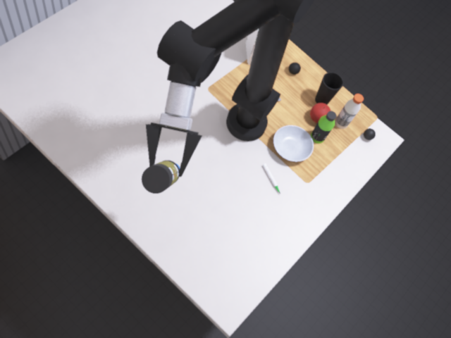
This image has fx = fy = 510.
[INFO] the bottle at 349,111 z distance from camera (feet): 5.3
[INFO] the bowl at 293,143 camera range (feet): 5.4
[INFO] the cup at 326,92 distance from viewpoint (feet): 5.4
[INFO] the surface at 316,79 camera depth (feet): 5.9
